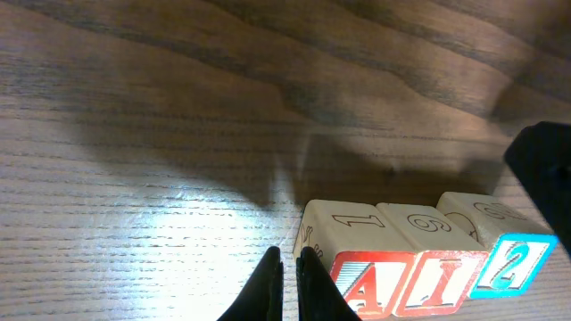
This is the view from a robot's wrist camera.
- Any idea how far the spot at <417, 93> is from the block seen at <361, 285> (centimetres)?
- about 6.9 cm
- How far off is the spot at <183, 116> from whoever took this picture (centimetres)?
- about 8.9 cm
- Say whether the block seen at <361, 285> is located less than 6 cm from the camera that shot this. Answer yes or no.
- no
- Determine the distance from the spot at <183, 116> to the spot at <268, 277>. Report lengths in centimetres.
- about 5.3 cm
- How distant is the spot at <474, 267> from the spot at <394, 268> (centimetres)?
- about 3.3 cm
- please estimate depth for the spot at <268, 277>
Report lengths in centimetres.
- about 7.4 cm
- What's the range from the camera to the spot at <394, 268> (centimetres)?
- about 9.3 cm
